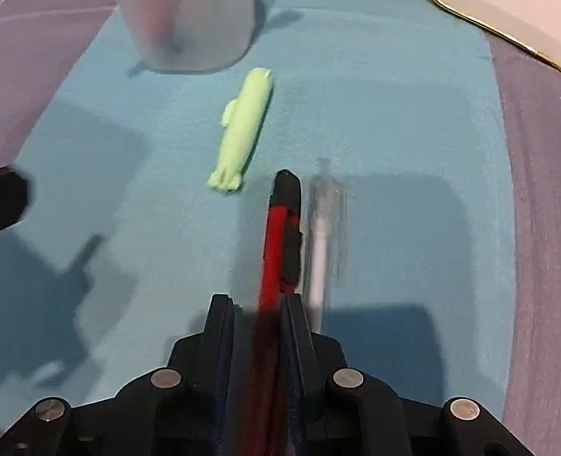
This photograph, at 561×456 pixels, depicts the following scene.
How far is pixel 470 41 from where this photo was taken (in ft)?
0.650

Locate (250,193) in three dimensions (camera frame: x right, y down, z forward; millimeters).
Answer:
(-12, -14, 158)

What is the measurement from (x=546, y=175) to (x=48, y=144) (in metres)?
0.260

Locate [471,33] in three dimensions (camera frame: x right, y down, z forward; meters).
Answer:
(0.126, -0.123, 0.202)

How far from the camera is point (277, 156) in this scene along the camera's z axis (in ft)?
0.545

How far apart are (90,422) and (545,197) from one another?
0.651 ft

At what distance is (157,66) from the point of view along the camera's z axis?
7.39 inches

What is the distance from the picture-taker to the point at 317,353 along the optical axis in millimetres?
93

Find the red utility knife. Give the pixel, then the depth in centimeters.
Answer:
(277,254), 13.8 centimeters

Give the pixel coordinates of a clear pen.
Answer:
(320,241)

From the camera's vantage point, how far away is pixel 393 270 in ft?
0.470

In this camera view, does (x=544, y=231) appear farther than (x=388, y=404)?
Yes

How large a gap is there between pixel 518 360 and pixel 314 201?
0.108m

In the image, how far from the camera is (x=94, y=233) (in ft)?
0.500

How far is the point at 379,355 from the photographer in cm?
13.0

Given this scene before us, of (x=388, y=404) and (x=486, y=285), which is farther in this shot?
(x=486, y=285)

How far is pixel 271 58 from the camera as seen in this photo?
7.59 inches

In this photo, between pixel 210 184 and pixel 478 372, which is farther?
pixel 210 184

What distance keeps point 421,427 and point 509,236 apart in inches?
4.35
